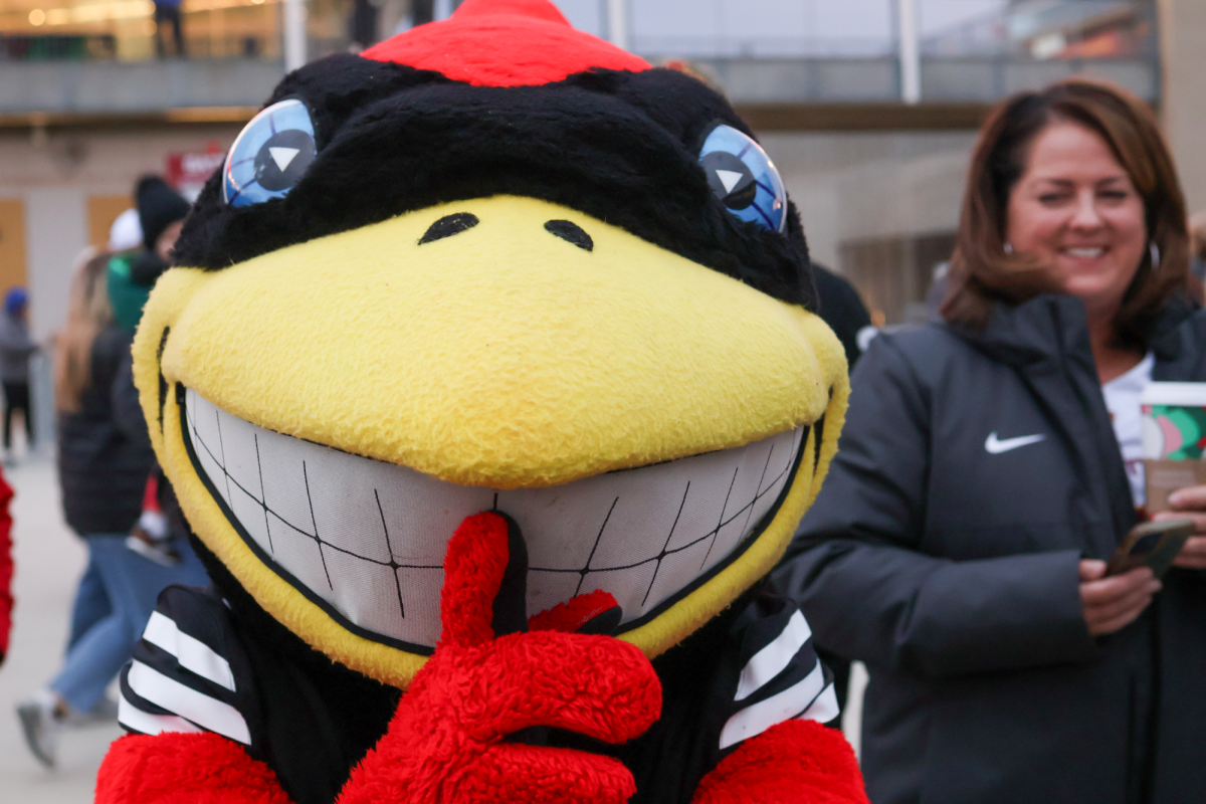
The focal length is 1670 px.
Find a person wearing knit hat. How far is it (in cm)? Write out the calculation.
Location: (123, 270)
Opposite edges: (126, 210), (128, 331)
Span in the image = √((128 − 126)² + (331 − 210)²) = 121 px
Physical span ≈ 34.5 cm
Distance = focal length × physical span ÷ span in the image = 1670 × 34.5 ÷ 121 = 476.2 cm
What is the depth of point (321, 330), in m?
2.136
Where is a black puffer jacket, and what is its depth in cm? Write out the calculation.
Location: (104, 445)
Opposite edges: (98, 532), (114, 327)
Span in the image = √((114 − 98)² + (532 − 327)²) = 206 px
Physical span ≈ 61.6 cm
Distance = focal length × physical span ÷ span in the image = 1670 × 61.6 ÷ 206 = 499.4 cm
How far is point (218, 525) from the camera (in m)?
2.287
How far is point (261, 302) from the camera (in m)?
2.192
